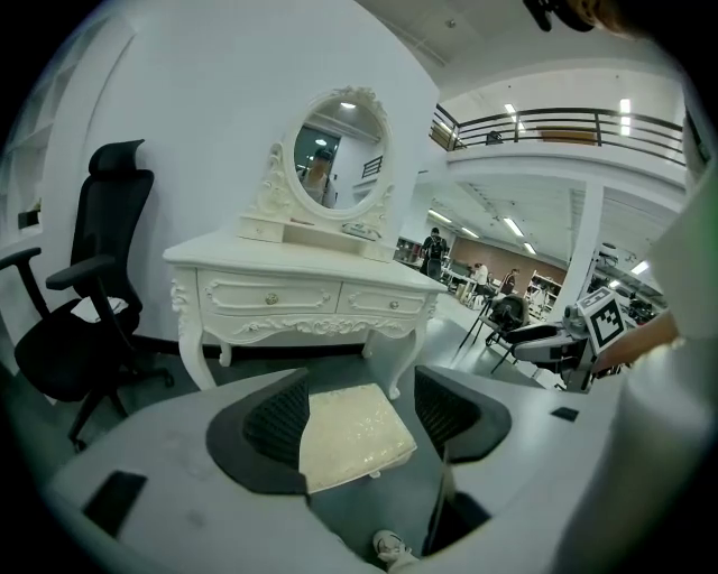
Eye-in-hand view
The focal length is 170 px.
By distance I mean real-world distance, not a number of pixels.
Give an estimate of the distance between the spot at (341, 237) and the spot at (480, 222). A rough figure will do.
about 220 inches
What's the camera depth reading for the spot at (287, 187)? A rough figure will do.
about 25 inches
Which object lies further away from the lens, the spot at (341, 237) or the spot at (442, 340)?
the spot at (442, 340)
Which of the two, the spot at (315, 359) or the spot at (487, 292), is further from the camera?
the spot at (487, 292)
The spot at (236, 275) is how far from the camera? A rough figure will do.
about 14 inches
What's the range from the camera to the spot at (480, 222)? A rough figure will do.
about 176 inches
